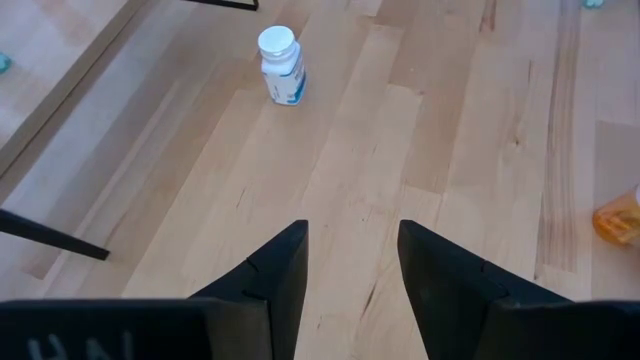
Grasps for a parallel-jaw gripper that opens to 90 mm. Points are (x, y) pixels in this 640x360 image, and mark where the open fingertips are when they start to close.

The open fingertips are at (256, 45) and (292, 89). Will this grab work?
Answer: Yes

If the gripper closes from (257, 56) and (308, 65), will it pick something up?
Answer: Yes

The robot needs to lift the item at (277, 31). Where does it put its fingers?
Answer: [[257, 59], [306, 65]]

